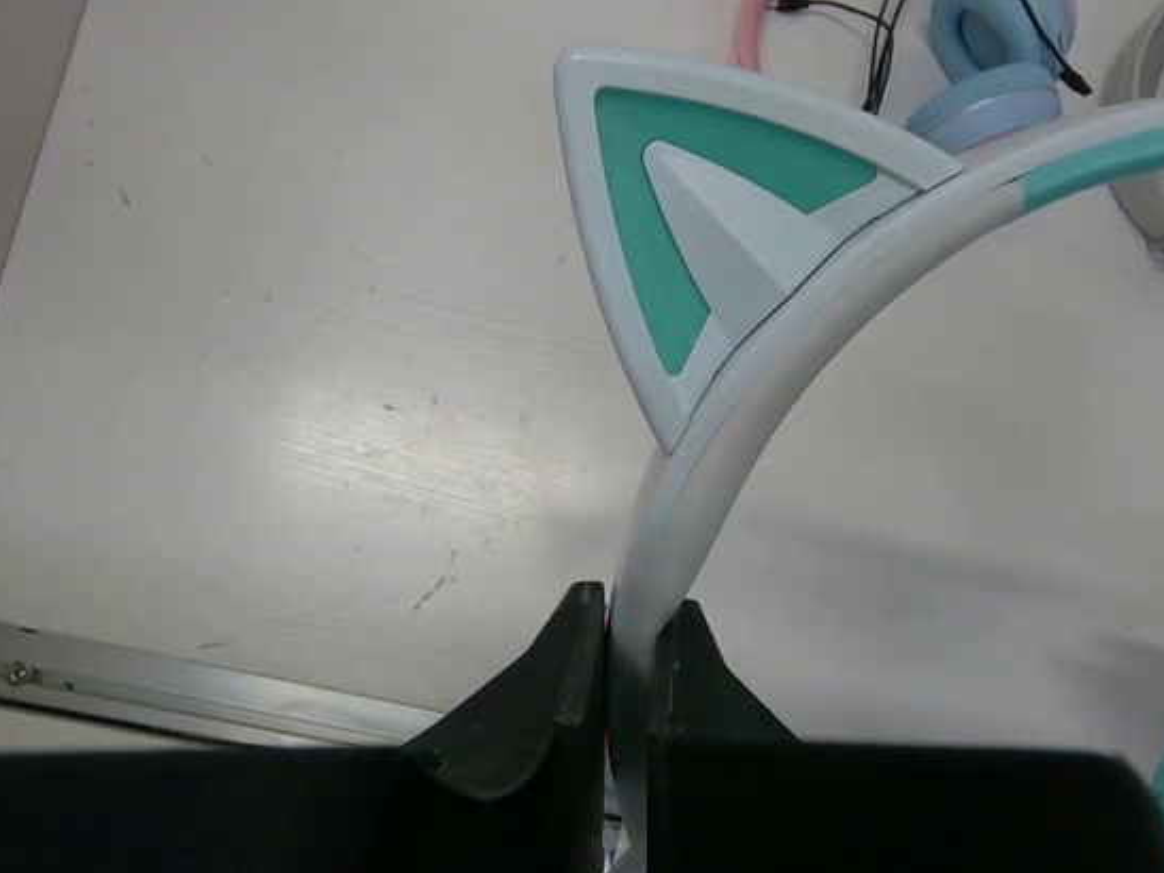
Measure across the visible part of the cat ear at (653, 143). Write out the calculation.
Real size ≈ 3.9 cm
Endpoints: (567, 54), (793, 288)
Size in the image = √((793 - 567)² + (288 - 54)²) = 325 px
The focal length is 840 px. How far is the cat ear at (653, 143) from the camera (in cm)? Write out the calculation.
Depth = focal length · real size / size in the image = 840 · 3.9 / 325 = 10.1 cm
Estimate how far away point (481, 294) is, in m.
0.486
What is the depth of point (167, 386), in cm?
45.6
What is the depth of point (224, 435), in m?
0.460
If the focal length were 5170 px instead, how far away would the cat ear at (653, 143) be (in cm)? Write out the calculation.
Depth = focal length · real size / size in the image = 5170 · 3.9 / 325 = 62.0 cm
